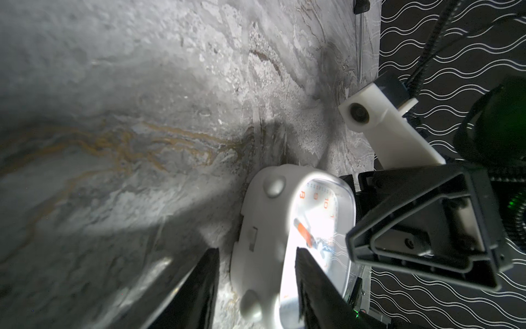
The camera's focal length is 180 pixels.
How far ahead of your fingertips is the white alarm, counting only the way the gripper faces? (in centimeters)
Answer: about 1.1 centimetres
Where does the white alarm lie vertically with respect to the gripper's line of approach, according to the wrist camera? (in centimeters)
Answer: 2.0 centimetres up
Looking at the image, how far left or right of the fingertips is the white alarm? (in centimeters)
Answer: 0.9 centimetres right
